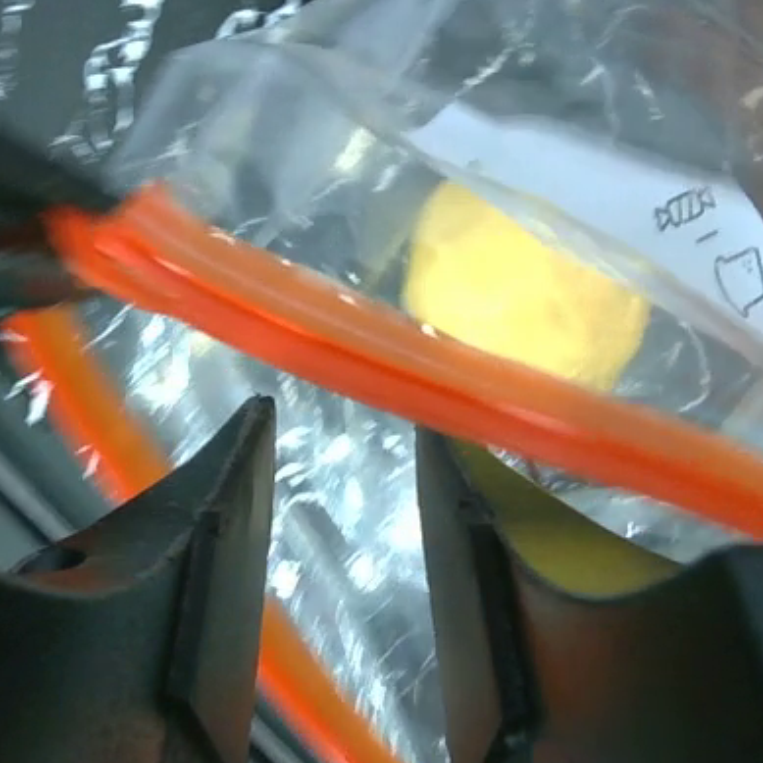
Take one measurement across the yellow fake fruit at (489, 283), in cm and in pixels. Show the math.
Physical size ~ 8.0 cm
Edges: (414, 237), (624, 366)
Apparent size = sqrt((624 - 414)**2 + (366 - 237)**2) = 246 px
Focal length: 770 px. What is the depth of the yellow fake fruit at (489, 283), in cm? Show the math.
Depth = focal length * physical size / apparent size = 770 * 8.0 / 246 = 25.0 cm
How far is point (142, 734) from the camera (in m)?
0.064
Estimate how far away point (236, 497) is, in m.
0.101
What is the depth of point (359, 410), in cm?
30.0
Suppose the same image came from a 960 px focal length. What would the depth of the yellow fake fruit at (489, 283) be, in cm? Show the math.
Depth = focal length * physical size / apparent size = 960 * 8.0 / 246 = 31.2 cm
